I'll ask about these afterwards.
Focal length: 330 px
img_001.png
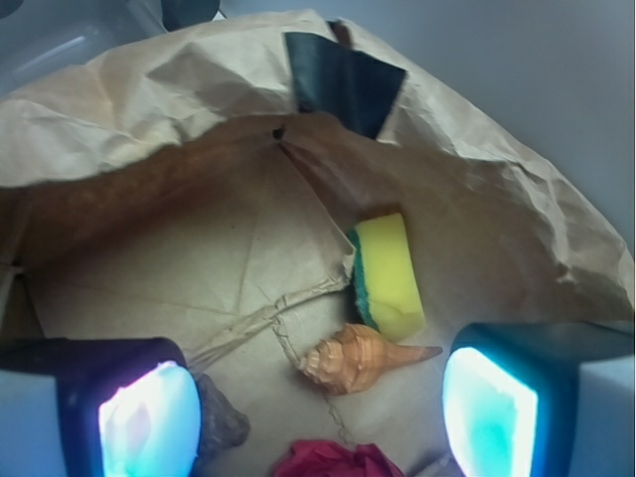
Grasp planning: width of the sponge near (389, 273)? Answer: 2.9 cm
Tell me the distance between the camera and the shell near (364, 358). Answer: 14.0 cm
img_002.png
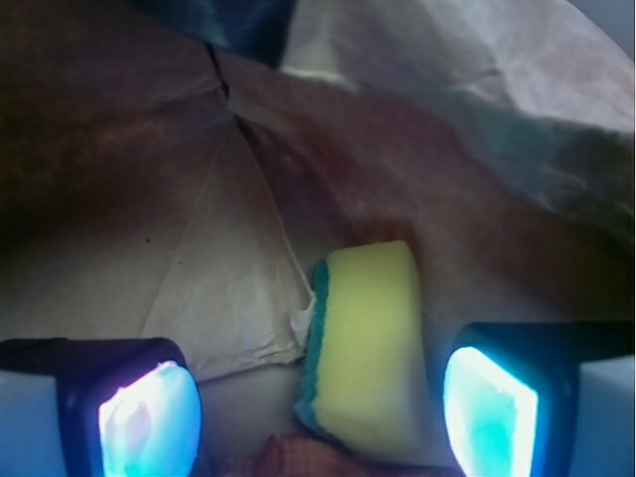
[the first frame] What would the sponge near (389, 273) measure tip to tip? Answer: 6.4 cm
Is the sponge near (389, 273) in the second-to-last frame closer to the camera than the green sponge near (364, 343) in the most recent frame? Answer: no
